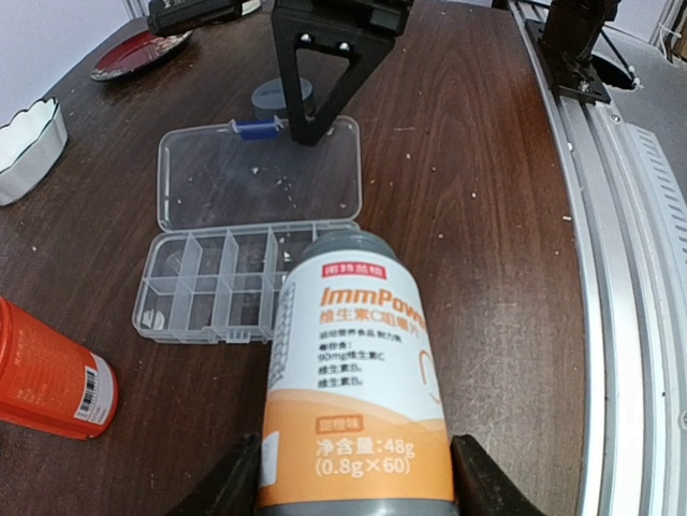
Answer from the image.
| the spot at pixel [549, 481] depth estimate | 5 inches |
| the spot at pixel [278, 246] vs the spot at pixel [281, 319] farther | The spot at pixel [278, 246] |
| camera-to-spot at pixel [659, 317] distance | 7 inches |
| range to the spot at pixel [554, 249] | 8 inches |
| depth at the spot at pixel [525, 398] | 6 inches |
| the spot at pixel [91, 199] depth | 10 inches |
